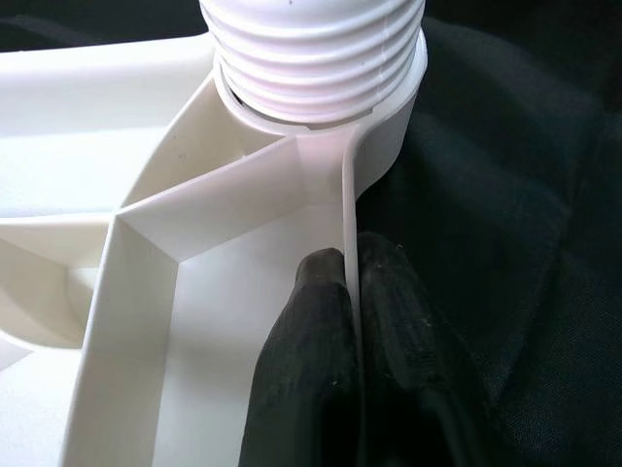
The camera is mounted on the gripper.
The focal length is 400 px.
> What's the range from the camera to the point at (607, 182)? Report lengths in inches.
Roughly 5.8 in from the viewpoint.
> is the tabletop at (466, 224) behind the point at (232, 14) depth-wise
yes
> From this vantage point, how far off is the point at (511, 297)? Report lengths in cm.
The camera is 13.2 cm from the point at (511, 297).
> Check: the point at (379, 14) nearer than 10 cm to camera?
yes
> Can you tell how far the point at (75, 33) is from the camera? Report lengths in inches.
About 8.3 in from the camera.
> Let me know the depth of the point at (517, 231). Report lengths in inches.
5.6 in or so.
